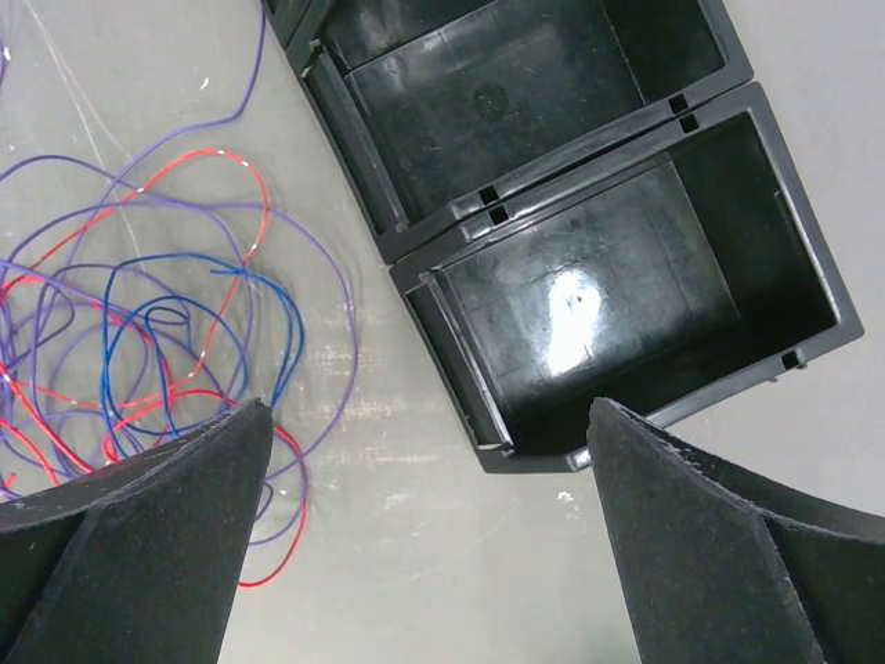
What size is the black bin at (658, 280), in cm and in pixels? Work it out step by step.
Actual size ≈ 18.0 cm
Opposite edges: (449, 383), (810, 208)
Size in pixels = √((810 − 449)² + (383 − 208)²) = 401 px
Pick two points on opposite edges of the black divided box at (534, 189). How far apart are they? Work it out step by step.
Actual size ≈ 18.2 cm
Opposite edges: (384, 258), (759, 86)
Size in pixels = √((759 − 384)² + (258 − 86)²) = 413 px
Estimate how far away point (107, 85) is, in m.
0.305
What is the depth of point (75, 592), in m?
0.068
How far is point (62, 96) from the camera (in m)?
0.306
